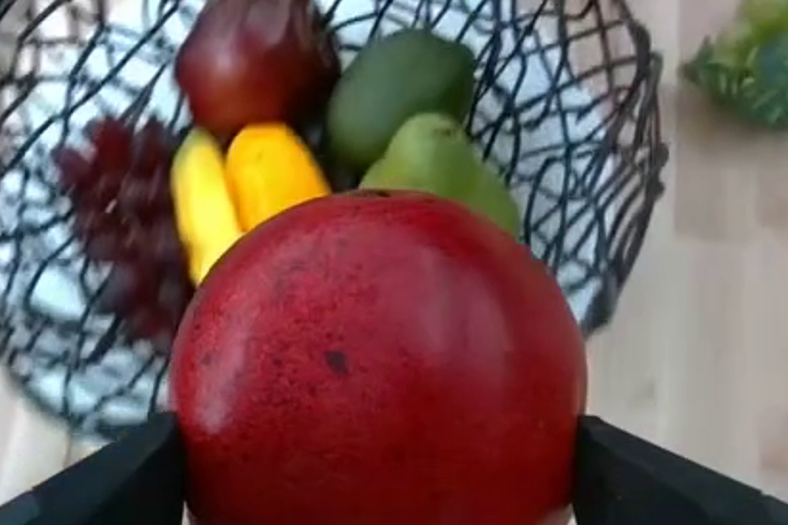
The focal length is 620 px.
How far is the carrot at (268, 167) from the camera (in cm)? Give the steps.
Actual size ≈ 4.2 cm
Edges: (229, 186), (307, 150)
Size in pixels = √((307 − 229)² + (186 − 150)²) = 86 px
Distance = focal length × actual size / size in pixels = 620 × 4.2 / 86 = 30.3 cm
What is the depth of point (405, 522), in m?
0.09
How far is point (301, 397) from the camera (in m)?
0.09
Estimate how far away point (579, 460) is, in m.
0.10
